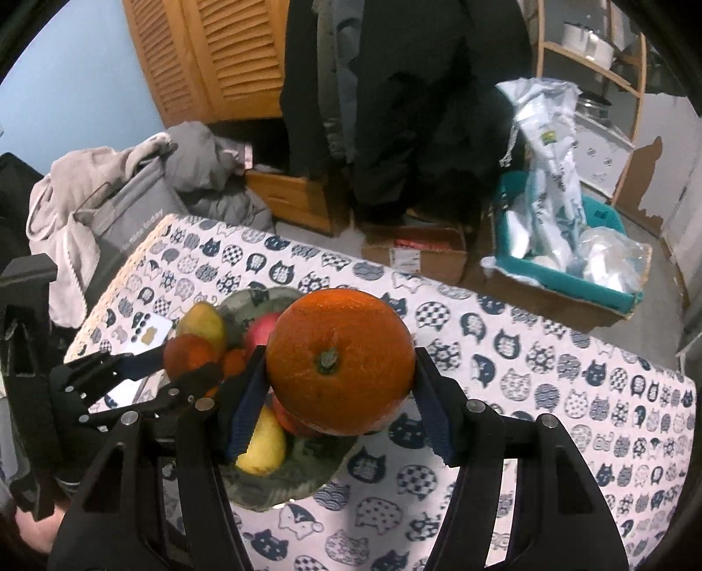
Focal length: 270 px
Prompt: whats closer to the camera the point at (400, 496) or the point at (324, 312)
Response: Weighing the point at (400, 496) against the point at (324, 312) for camera distance, the nearer is the point at (324, 312).

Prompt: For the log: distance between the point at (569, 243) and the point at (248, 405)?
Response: Measured point to point, the point at (569, 243) and the point at (248, 405) are 550 mm apart.

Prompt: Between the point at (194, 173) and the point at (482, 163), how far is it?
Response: The vector from the point at (482, 163) to the point at (194, 173) has a length of 714 mm.

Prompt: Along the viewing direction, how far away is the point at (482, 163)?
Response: The point at (482, 163) has a depth from the camera of 421 mm.

